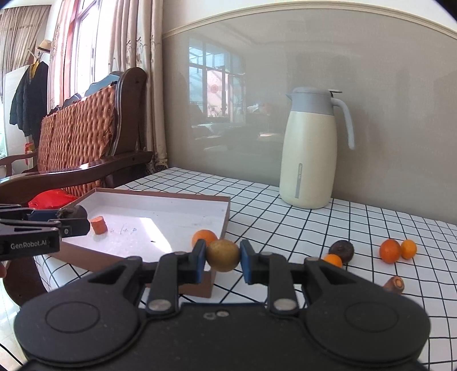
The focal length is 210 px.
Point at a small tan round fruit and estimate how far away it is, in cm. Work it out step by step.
Position in the image: (222, 252)
Opposite edges: (222, 239), (222, 272)
Span in the image = 272 - 239 = 33 px
True span ~ 2.0 cm
Distance = focal length * true span / span in the image = 210 * 2.0 / 33 = 12.7 cm
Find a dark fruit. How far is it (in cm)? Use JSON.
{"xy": [343, 247], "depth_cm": 27.9}
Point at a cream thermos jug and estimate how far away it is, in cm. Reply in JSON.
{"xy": [308, 164], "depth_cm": 43.0}
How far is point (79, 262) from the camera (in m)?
0.261
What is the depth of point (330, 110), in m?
0.397
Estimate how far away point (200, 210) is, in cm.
43.1
